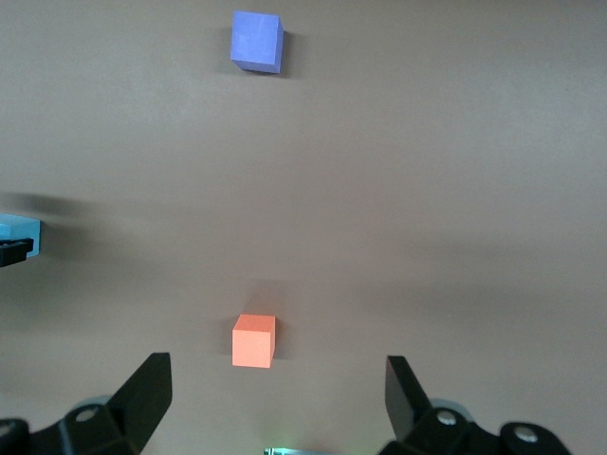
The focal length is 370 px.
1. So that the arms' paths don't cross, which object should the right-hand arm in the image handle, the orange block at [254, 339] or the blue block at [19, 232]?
The orange block.
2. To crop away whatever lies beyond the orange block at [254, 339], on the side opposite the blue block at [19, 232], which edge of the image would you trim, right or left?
Right.
